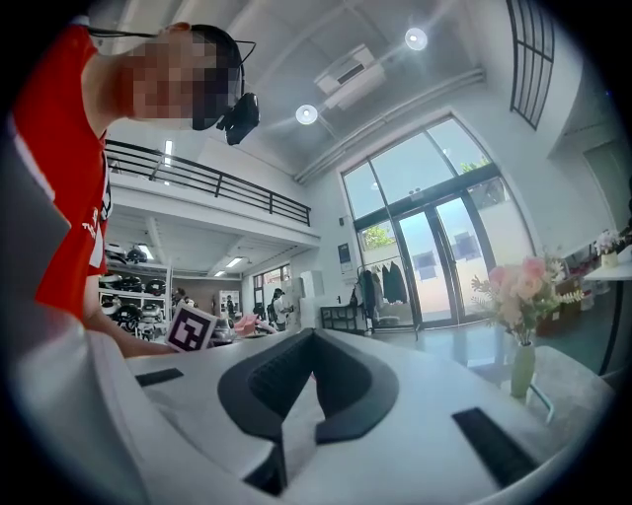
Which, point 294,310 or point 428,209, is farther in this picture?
point 294,310

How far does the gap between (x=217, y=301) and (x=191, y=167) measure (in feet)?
17.236

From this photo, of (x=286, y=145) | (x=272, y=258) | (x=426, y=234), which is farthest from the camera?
(x=272, y=258)

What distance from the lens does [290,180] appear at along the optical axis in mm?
4151

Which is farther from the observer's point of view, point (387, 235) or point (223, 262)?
point (223, 262)

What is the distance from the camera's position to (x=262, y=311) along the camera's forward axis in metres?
5.150

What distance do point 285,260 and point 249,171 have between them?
8.872 feet

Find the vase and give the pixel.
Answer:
(522, 368)

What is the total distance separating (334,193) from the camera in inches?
145.33

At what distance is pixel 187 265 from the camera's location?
429.3 cm

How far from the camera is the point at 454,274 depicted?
1.964 meters

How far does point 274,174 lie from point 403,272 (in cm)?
395.2

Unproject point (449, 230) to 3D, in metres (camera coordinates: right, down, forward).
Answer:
(2.346, -0.356, 2.096)

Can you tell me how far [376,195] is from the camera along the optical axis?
3.124 metres

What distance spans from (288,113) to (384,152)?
8.145 ft

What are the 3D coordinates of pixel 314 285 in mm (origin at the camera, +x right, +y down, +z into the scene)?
(-47, 825, 3435)

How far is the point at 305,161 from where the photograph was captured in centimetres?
413.5

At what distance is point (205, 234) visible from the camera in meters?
2.744
